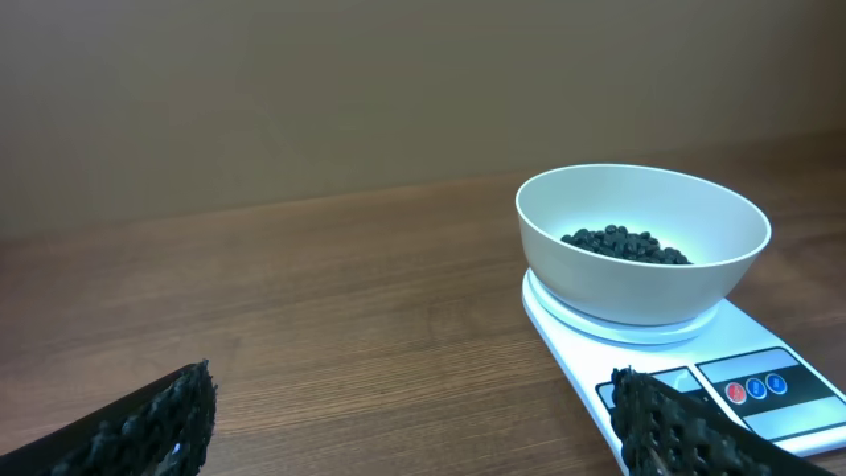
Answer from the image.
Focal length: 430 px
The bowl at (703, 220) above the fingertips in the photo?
Yes
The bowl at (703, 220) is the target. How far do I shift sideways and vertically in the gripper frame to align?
Right 22.2 centimeters, down 6.3 centimeters
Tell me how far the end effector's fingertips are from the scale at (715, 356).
About 27.9 centimeters
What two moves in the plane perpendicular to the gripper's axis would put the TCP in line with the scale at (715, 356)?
Right 19.7 centimeters, down 12.6 centimeters
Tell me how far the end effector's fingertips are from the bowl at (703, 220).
About 33.4 centimeters
